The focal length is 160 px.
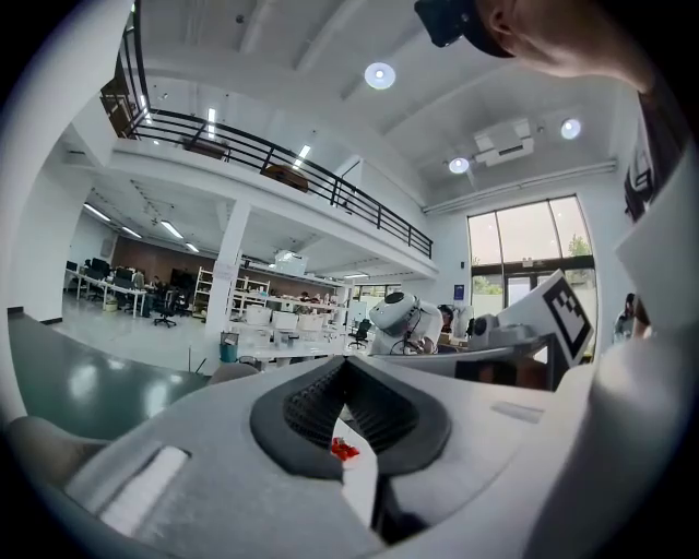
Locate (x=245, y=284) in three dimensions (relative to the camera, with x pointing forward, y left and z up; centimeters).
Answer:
(590.5, 403.0, -28.0)

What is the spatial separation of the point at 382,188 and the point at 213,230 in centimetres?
455.4

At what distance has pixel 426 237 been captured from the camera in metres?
4.93

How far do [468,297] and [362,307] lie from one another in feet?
14.26

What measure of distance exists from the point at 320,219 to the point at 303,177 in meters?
1.01

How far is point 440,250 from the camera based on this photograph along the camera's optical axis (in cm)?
495.5

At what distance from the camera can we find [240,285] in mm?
5898

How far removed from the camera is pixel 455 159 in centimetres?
316.7

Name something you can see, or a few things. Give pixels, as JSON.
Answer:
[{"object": "shrimp", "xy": [344, 449]}]

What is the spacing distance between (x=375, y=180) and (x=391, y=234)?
149.4cm

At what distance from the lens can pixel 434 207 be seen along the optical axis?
4.95 meters

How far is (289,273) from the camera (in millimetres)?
2387

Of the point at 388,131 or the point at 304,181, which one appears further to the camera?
the point at 388,131

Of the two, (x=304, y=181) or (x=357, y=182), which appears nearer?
(x=304, y=181)

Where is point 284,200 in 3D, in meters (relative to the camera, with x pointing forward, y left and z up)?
(2.222, 0.928, 1.141)

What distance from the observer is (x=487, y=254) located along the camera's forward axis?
3.95m

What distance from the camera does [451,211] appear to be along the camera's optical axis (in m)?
4.88

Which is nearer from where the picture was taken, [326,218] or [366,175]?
[326,218]
